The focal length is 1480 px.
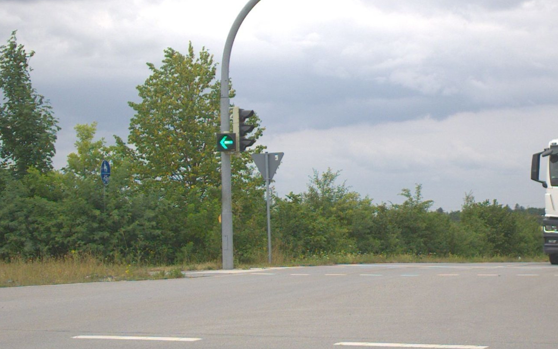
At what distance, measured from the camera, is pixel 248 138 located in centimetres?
3036

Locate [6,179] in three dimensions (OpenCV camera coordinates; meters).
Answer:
(-6.47, 0.12, 35.06)

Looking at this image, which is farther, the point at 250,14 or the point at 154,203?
the point at 154,203

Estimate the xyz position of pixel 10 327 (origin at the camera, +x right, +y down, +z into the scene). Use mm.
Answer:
(-2994, 1689, 16426)

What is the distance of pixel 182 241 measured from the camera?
34.6 metres

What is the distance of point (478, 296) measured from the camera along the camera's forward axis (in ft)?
65.5

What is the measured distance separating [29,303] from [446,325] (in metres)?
6.49

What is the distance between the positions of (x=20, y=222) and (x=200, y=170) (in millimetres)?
4987

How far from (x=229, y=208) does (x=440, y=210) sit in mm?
18764

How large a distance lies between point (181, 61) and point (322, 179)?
1081 cm

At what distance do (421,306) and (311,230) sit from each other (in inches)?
815

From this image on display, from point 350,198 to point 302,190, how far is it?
4.61 m

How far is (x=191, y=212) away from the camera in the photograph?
1382 inches

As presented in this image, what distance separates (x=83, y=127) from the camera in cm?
3485

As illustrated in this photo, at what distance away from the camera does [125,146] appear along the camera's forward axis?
35.3 metres

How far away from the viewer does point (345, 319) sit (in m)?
16.7

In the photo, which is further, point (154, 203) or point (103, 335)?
point (154, 203)

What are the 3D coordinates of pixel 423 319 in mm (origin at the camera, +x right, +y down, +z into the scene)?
(1622, 1617, 16587)

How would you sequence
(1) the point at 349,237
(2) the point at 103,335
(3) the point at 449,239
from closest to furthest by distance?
(2) the point at 103,335, (1) the point at 349,237, (3) the point at 449,239

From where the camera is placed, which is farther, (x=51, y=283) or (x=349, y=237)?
(x=349, y=237)

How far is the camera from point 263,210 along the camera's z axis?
36730mm

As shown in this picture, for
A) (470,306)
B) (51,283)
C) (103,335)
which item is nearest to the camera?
(103,335)

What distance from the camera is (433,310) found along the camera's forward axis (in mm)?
17758
